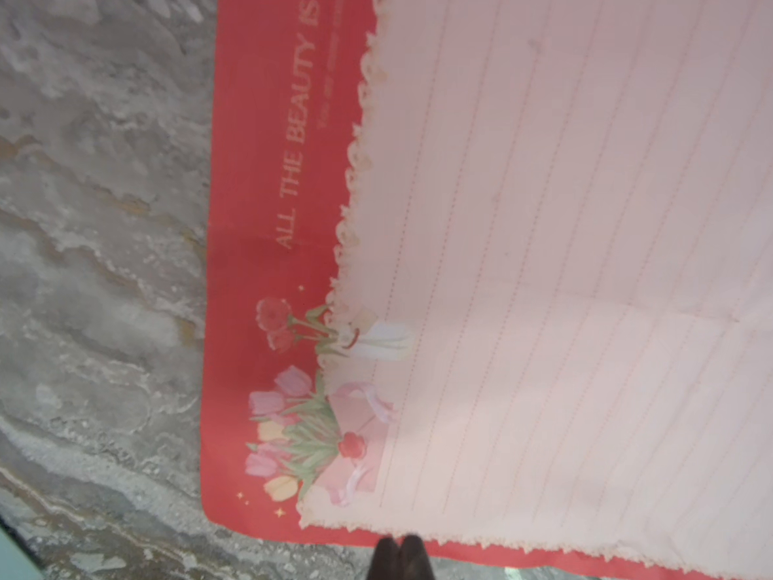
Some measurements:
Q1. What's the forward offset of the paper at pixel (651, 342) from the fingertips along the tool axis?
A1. Looks like 3.2 centimeters.

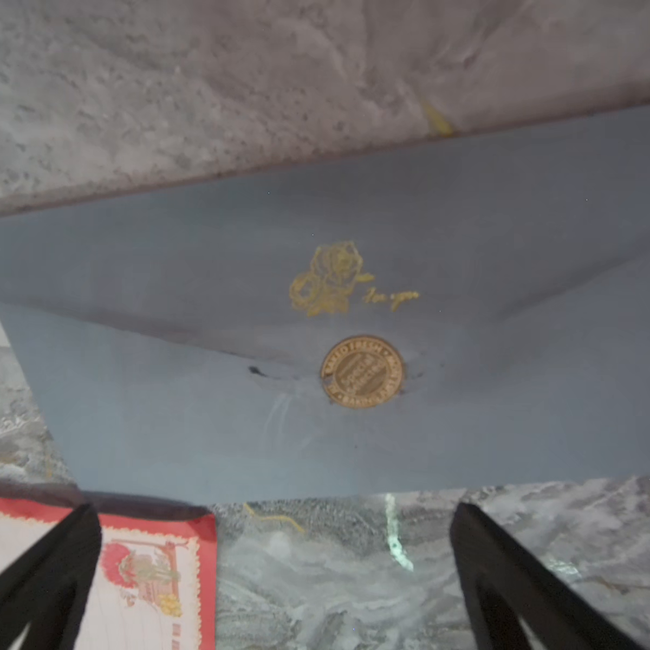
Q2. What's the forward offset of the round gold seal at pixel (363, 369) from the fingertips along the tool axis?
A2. Looks like 3.3 centimeters.

